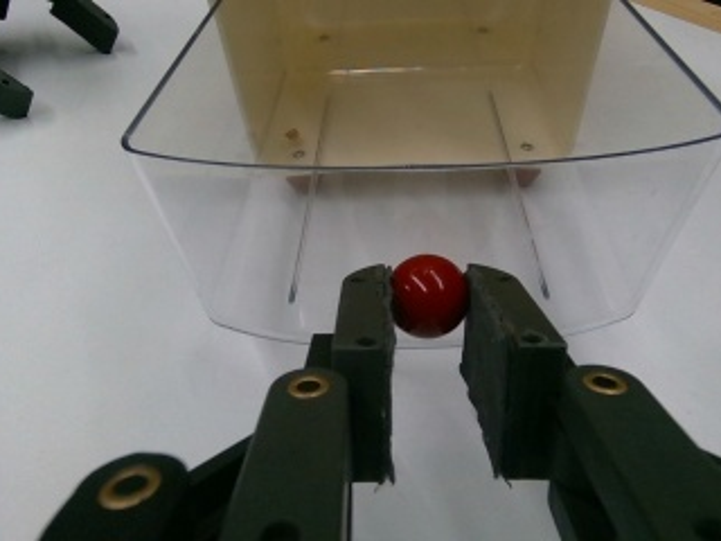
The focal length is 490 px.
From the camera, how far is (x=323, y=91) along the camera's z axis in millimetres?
278

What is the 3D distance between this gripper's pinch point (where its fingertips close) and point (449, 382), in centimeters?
4.7

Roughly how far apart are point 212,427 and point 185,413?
1.0cm

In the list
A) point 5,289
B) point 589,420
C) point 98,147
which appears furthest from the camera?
point 98,147

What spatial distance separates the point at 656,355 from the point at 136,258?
7.45 inches

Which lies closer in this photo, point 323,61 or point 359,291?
point 359,291

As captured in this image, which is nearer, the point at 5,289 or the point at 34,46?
the point at 5,289

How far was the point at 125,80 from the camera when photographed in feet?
1.007

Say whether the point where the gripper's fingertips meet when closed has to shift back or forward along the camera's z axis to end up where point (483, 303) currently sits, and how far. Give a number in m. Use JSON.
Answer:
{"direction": "back", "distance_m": 0.024}

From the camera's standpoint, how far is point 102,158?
0.247m

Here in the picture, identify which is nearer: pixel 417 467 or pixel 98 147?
pixel 417 467

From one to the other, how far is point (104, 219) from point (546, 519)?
200mm

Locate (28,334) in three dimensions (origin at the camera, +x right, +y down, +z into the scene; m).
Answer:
(-0.114, 0.022, 0.173)

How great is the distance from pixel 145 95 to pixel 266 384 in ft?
0.716

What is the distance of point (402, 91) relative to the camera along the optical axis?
27.1 centimetres

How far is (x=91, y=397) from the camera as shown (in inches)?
6.06

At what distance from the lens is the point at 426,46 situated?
0.923 feet

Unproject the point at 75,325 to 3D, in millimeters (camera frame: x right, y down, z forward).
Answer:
(-99, 19, 175)

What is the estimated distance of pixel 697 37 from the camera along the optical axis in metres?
0.300

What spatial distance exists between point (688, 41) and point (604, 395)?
1.094 feet

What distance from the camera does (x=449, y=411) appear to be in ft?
0.463

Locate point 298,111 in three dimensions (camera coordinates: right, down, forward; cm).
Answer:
(-3.3, -8.5, 26.3)

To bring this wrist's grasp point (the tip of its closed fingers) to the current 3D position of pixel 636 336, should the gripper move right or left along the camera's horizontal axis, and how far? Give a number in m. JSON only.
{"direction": "right", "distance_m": 0.075}

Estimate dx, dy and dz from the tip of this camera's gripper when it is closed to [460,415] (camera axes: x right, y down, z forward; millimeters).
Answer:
(15, 35, 28)

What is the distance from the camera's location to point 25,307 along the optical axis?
182 mm

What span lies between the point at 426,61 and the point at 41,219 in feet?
0.704

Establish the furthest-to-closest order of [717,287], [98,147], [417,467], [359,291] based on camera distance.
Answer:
1. [98,147]
2. [717,287]
3. [417,467]
4. [359,291]
